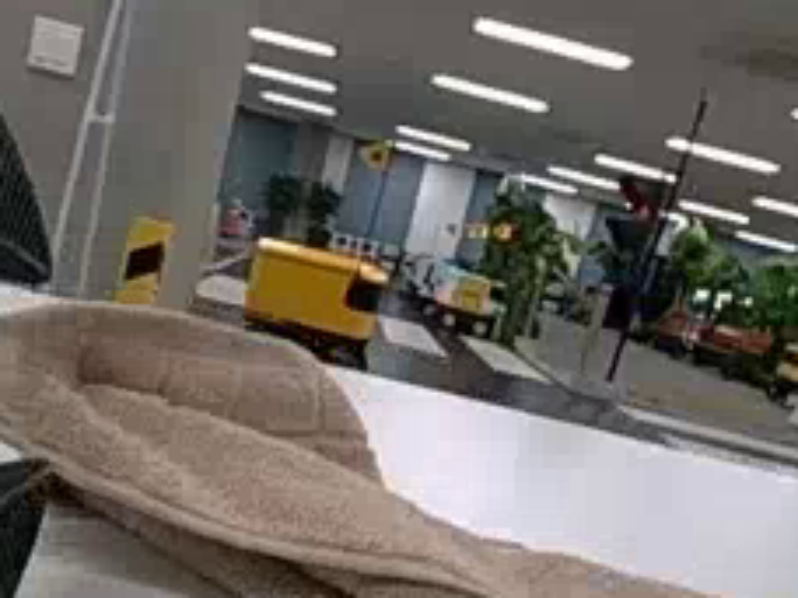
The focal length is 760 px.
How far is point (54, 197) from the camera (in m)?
1.996
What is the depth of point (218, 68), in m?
2.222
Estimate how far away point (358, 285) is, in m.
4.026
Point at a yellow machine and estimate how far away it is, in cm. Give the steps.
Pixel: (316, 288)
Opposite edges: (251, 285), (377, 314)
Apparent span = √((377 - 251)² + (314 - 285)²) = 129 px
Actual span ≈ 69.3 cm
Distance from the camera = focal length × actual span / apparent span = 760 × 69.3 / 129 = 408.3 cm
